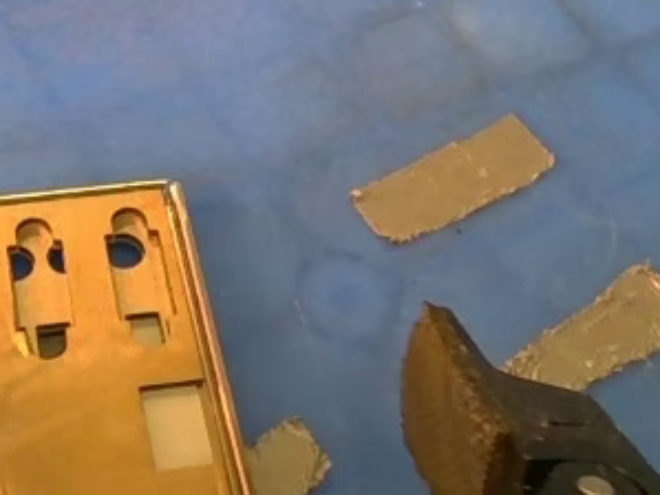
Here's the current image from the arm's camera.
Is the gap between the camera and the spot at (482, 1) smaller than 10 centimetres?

No.

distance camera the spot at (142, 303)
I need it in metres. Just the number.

0.187

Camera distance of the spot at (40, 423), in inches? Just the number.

6.6

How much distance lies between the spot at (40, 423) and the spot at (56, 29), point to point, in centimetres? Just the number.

11.6

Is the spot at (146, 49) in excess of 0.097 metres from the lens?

Yes.

